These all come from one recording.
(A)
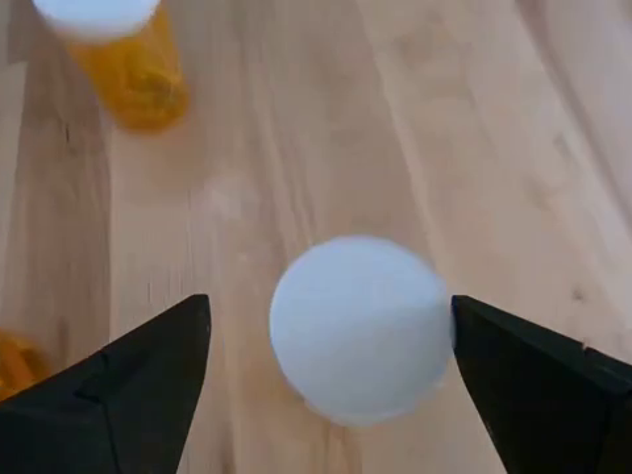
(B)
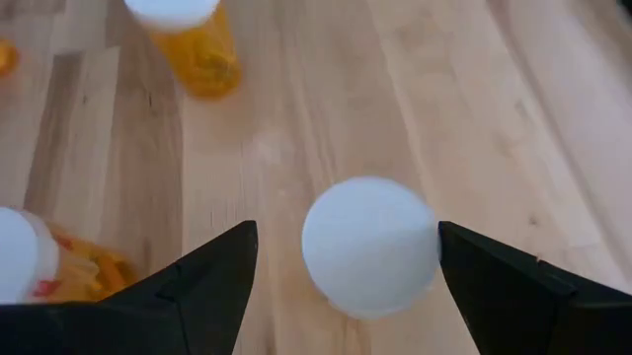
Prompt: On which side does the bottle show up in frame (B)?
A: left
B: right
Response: A

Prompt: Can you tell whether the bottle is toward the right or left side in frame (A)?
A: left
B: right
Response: A

